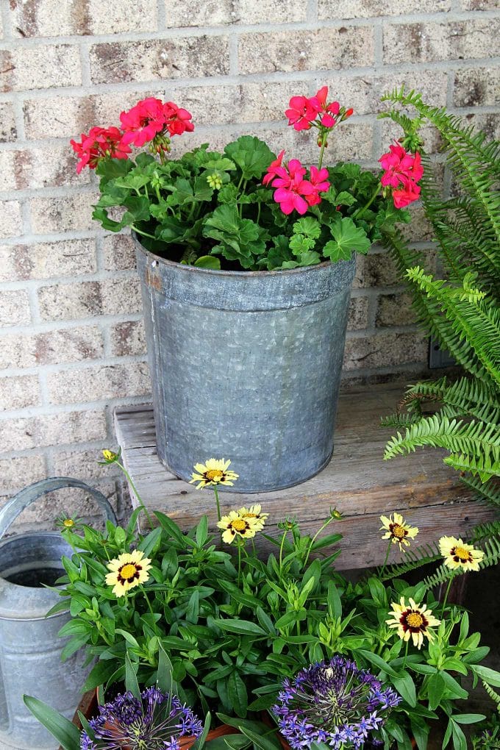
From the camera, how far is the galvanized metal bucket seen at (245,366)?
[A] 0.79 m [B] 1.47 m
[B]
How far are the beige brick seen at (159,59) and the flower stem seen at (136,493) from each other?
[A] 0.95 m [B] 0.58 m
[B]
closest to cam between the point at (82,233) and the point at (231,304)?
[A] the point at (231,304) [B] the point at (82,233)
[A]
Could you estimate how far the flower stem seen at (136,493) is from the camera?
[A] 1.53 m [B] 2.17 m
[A]
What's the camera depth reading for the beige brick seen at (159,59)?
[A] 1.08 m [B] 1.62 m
[B]
